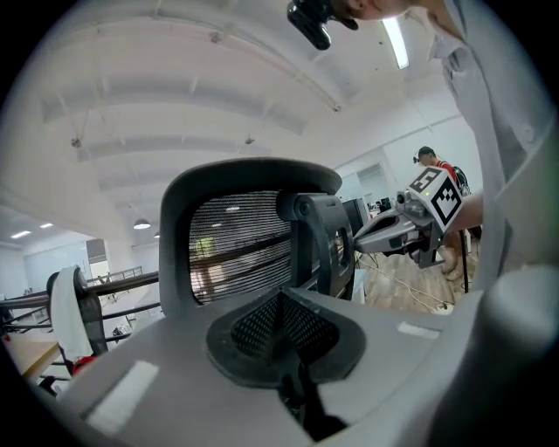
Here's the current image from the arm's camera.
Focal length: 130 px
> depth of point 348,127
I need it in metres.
2.51 m
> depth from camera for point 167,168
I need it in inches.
106 in
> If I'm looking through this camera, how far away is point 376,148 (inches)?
92 in
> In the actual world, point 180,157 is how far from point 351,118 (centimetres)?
423 cm
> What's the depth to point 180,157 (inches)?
103 in
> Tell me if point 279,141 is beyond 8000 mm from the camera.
No
